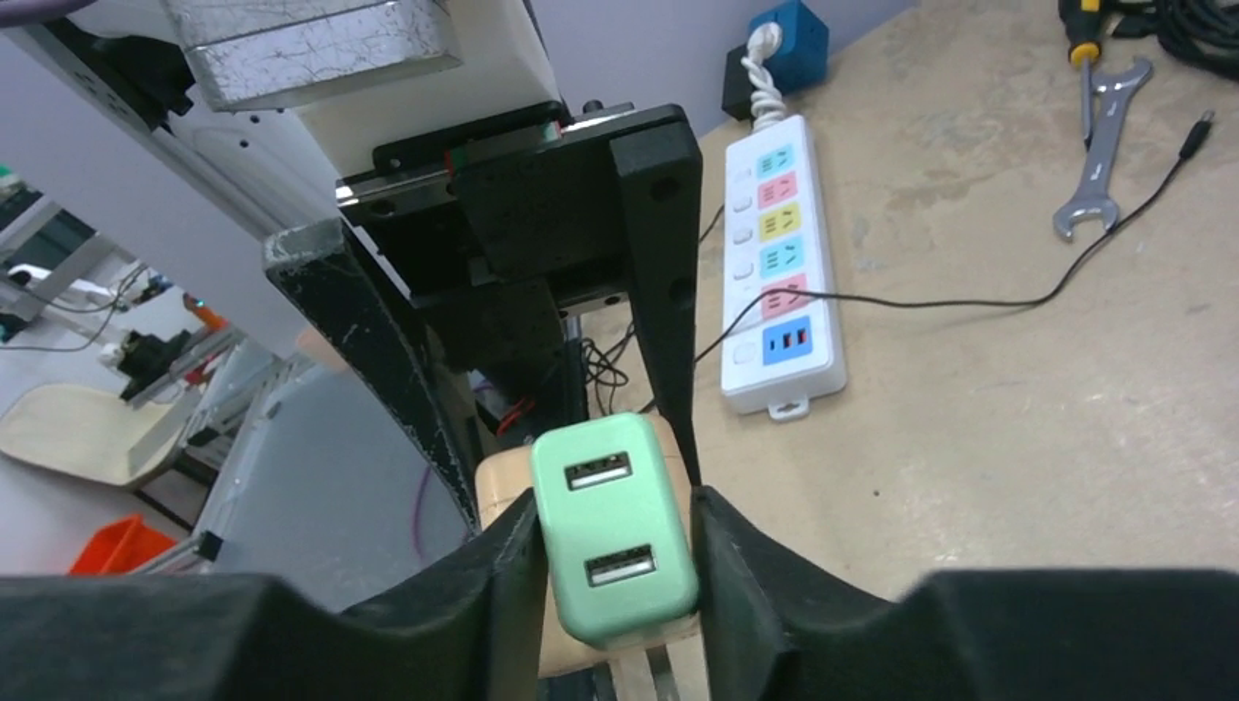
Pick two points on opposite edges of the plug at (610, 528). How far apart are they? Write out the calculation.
Actual size ~ 4.1 cm
Edge pixels: (585, 424), (639, 642)
Size in the image = sqrt((639 - 585)**2 + (642 - 424)**2) = 225 px
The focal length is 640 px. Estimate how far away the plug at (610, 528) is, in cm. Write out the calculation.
Depth = focal length * actual size / size in the image = 640 * 4.1 / 225 = 11.7 cm
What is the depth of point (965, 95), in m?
0.521
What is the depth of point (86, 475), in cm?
237.4
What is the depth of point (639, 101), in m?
0.724
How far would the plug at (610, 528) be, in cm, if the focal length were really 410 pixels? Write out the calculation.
Depth = focal length * actual size / size in the image = 410 * 4.1 / 225 = 7.5 cm
